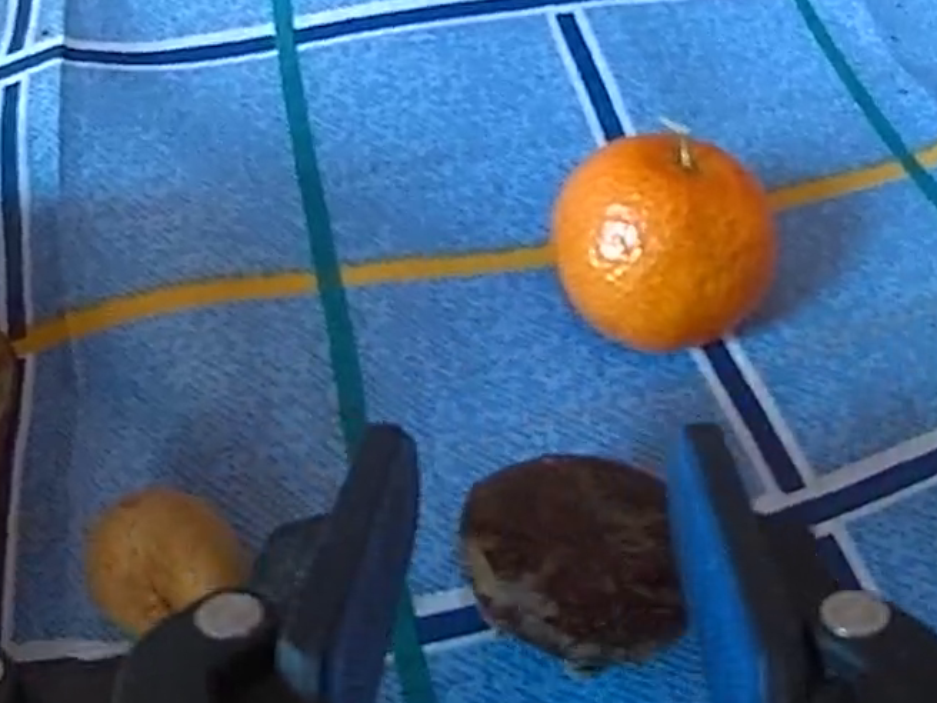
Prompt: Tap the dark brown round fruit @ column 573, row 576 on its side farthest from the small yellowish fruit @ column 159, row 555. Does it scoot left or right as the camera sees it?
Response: left

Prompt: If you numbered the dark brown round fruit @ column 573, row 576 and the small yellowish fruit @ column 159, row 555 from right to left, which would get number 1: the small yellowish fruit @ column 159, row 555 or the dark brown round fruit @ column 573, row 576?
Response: the dark brown round fruit

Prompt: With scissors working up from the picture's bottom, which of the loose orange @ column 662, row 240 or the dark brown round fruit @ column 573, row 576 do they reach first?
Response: the dark brown round fruit

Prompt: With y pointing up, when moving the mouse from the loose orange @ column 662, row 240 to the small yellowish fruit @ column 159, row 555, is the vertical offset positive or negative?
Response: negative

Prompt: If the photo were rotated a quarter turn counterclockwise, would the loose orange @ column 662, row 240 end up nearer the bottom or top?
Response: top

